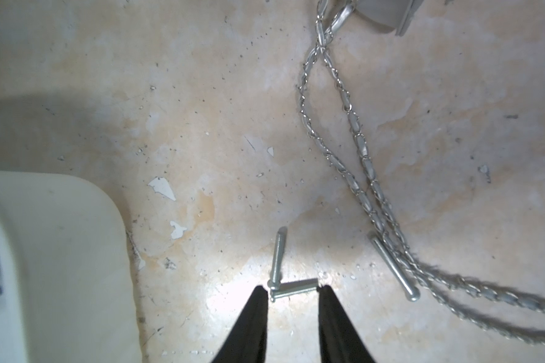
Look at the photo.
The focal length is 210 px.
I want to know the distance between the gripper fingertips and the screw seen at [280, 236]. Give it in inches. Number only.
1.7
